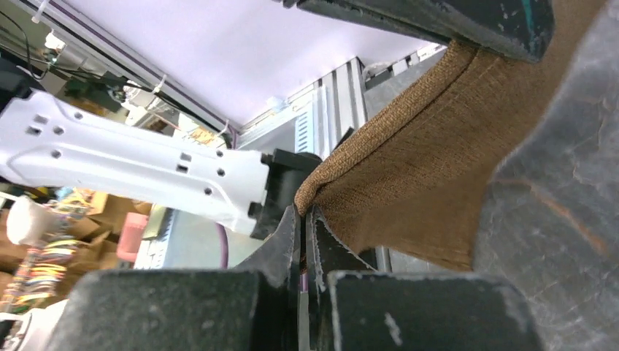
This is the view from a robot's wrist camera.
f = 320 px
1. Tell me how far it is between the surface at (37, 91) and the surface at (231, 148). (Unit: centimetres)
41.7 centimetres
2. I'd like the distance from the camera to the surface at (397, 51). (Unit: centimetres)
49.6 centimetres
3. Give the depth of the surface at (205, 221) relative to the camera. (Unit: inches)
23.2 inches
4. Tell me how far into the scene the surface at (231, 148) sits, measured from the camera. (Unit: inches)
25.6 inches
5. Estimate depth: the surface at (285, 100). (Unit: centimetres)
60.6 centimetres
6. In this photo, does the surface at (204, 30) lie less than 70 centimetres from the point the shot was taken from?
Yes
